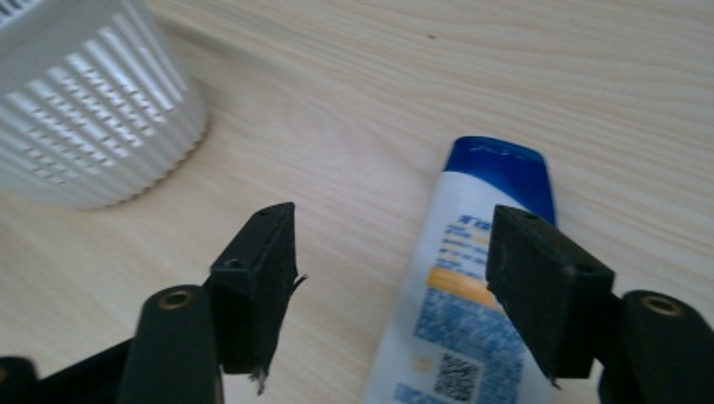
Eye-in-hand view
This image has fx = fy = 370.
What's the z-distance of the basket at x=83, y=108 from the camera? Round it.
Around 15 cm.

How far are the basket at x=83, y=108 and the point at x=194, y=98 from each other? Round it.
Roughly 6 cm in a straight line.

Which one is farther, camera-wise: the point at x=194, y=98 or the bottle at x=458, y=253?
The point at x=194, y=98 is farther.

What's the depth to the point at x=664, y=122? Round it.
I'd estimate 19 cm.

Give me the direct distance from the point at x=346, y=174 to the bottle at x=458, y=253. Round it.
Around 8 cm, point to point.

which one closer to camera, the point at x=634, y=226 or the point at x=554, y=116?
The point at x=634, y=226 is closer.

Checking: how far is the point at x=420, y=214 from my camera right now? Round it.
Close to 18 cm.

